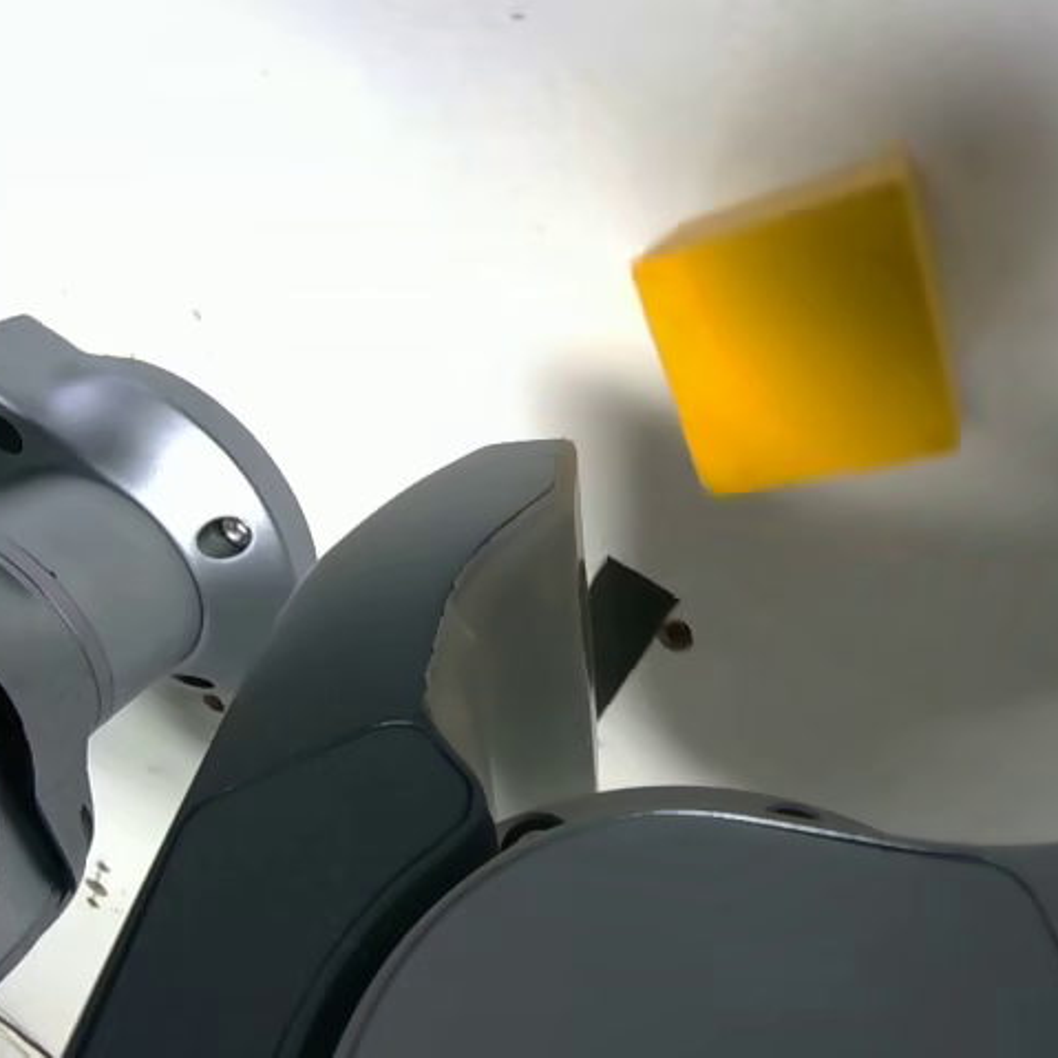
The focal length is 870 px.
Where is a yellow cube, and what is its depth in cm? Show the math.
Position in the image: (789, 305)
Opposite edges: (663, 367), (938, 299)
Size in the image = √((938 - 663)² + (367 - 299)²) = 283 px
Actual size ≈ 4.0 cm
Distance = focal length · actual size / size in the image = 870 · 4.0 / 283 = 12.3 cm
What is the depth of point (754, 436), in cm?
13.5
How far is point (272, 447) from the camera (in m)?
0.226
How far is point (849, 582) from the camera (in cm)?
18.6
